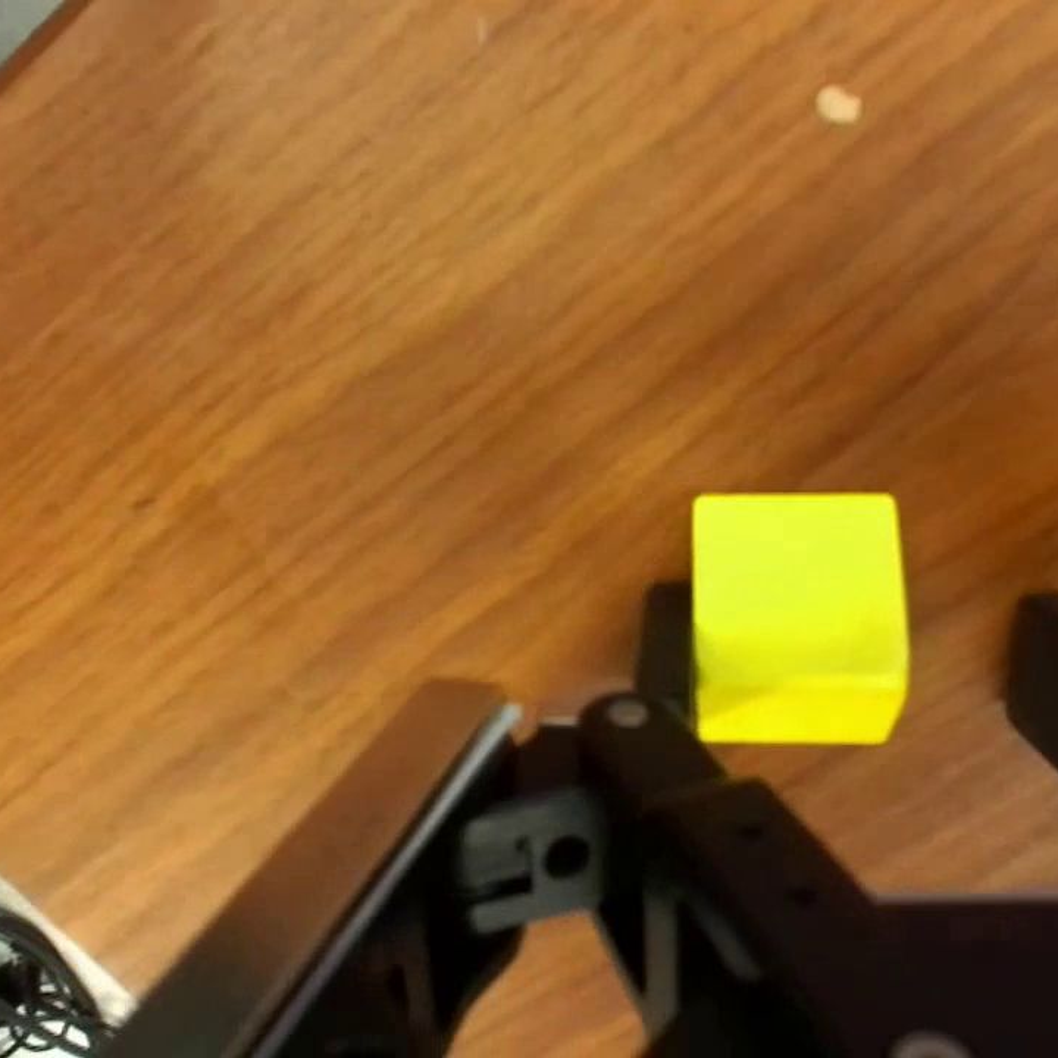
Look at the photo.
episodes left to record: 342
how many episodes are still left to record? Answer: 342 episodes
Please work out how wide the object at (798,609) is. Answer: 30 mm.
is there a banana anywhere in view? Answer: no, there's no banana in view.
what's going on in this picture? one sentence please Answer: a dark robot gripper is reaching over a wood-grain surface with a bright yellow cube near its jaws.
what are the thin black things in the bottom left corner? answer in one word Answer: cables
